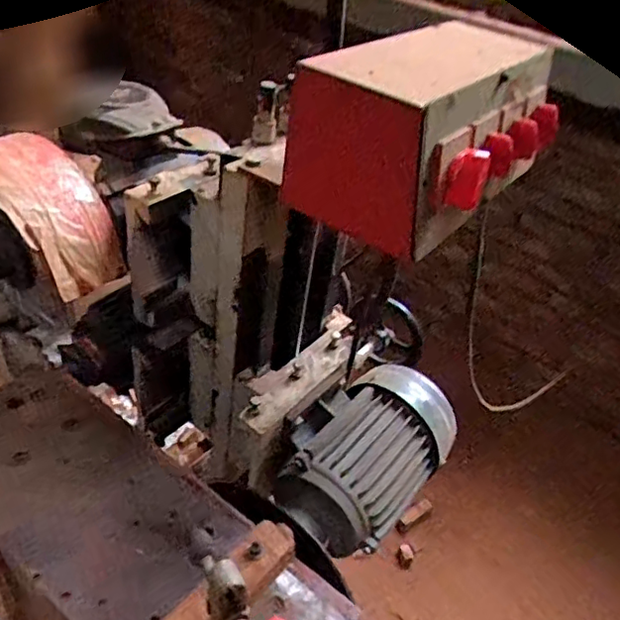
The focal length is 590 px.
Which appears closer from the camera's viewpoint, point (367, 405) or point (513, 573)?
point (367, 405)

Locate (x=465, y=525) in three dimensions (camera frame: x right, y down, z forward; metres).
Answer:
(0.408, 0.563, 1.545)

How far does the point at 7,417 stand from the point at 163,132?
38.8 centimetres

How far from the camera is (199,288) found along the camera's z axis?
75.4 cm

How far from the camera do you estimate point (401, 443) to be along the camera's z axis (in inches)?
31.75

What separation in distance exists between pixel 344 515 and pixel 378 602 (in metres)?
0.85

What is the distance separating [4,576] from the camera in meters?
0.54

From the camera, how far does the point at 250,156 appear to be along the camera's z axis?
63.8cm

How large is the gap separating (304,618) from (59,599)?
0.22 meters

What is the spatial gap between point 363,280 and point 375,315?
65mm

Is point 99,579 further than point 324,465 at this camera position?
No

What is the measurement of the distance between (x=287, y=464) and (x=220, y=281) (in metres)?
0.24

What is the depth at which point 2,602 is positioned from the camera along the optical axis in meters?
0.53

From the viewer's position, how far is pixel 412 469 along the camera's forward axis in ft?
2.64

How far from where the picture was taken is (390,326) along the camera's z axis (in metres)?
1.02

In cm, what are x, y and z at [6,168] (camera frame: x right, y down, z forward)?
(-30.9, -14.4, 60.3)

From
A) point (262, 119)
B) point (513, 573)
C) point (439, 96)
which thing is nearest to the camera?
point (439, 96)

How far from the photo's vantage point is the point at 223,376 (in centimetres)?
81.6

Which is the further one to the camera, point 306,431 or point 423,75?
point 306,431

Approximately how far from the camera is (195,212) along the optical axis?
2.258 feet

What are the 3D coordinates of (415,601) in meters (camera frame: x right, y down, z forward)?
(0.253, 0.700, 1.418)

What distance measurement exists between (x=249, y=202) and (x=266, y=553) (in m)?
0.35

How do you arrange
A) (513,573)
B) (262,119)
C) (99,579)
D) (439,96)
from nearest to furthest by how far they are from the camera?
(439,96) → (99,579) → (262,119) → (513,573)
